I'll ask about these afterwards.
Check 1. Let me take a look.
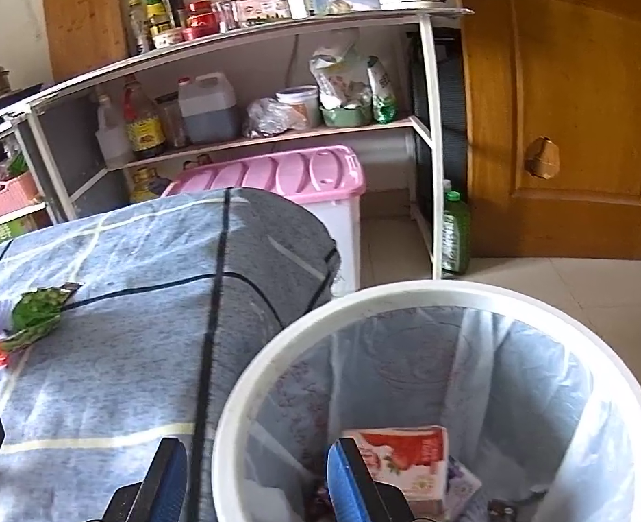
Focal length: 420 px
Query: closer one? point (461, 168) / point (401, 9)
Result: point (401, 9)
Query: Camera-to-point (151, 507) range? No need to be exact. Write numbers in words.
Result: seventy-two millimetres
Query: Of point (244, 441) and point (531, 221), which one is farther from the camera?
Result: point (531, 221)
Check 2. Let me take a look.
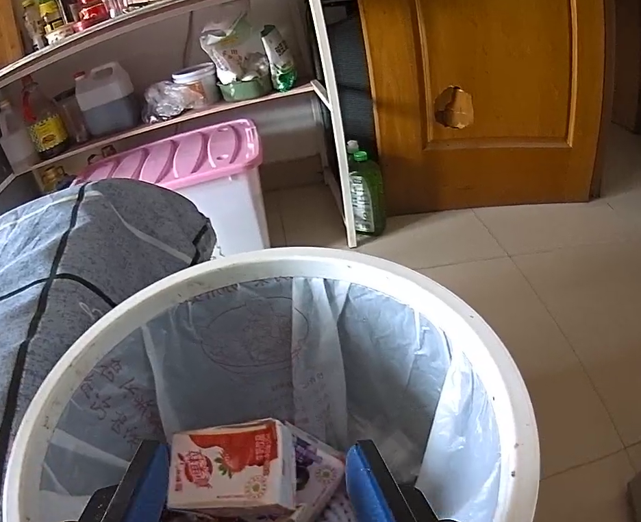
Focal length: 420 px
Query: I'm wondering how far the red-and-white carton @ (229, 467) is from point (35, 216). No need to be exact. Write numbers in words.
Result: three hundred forty-six millimetres
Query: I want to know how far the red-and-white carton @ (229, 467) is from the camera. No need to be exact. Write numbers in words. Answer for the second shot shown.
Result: two hundred fourteen millimetres
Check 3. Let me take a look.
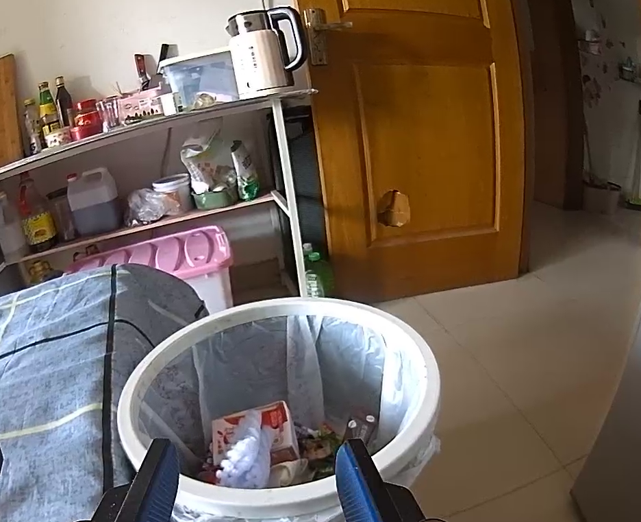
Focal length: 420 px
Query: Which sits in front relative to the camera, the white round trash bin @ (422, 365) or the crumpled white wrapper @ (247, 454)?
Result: the crumpled white wrapper
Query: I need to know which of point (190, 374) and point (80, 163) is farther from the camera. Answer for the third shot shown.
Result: point (80, 163)
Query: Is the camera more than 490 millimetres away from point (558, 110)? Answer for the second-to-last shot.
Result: yes
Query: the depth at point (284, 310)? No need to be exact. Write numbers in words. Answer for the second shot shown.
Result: two hundred sixty-three millimetres
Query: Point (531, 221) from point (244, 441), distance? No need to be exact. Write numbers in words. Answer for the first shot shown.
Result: one thousand two hundred six millimetres
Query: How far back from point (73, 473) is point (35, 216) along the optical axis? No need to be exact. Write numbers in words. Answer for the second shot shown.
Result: two hundred four millimetres
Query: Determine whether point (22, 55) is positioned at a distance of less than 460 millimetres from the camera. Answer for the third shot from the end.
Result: no
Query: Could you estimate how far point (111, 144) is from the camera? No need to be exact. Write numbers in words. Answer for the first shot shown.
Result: one thousand two hundred three millimetres
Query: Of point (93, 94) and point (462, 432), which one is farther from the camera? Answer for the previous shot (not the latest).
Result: point (93, 94)
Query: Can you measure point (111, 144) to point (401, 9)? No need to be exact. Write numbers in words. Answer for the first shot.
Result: nine hundred forty-three millimetres
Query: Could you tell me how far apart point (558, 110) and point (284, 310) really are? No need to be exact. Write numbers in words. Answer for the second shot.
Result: one thousand two hundred thirty-four millimetres
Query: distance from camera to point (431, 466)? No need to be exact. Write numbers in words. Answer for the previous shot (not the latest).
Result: two hundred two millimetres
